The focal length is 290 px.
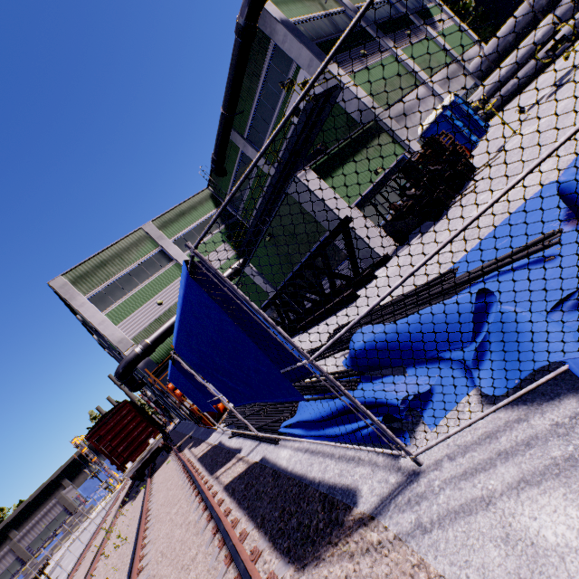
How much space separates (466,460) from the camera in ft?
8.50

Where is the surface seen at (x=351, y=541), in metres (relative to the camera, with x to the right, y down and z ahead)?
(0.61, 2.49, 2.86)

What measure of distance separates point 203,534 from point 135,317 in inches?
791

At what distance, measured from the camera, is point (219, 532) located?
5.00m

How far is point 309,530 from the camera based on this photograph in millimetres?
3379

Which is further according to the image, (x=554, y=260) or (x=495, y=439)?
(x=554, y=260)

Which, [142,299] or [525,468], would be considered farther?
[142,299]

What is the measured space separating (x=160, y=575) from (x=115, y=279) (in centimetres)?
2176

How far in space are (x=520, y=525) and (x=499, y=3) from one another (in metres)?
62.3

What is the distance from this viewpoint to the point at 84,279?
2223cm

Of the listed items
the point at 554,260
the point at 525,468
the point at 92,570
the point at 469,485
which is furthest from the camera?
the point at 92,570

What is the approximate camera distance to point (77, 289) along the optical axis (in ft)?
71.5

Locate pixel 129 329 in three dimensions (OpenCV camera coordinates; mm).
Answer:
(-12177, 3070, 22078)

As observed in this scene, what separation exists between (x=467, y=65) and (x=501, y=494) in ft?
110

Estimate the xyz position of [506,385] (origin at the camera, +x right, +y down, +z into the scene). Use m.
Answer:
(1.84, 0.82, 2.46)

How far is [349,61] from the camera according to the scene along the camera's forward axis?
17672mm

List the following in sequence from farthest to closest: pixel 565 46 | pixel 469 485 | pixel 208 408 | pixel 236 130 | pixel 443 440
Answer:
1. pixel 236 130
2. pixel 208 408
3. pixel 565 46
4. pixel 443 440
5. pixel 469 485

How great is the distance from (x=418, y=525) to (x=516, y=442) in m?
1.08

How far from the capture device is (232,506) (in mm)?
5324

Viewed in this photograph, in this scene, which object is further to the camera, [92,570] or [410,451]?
[92,570]

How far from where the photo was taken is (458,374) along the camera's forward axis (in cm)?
343

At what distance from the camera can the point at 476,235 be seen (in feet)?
20.7

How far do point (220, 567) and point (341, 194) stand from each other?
40.4 ft
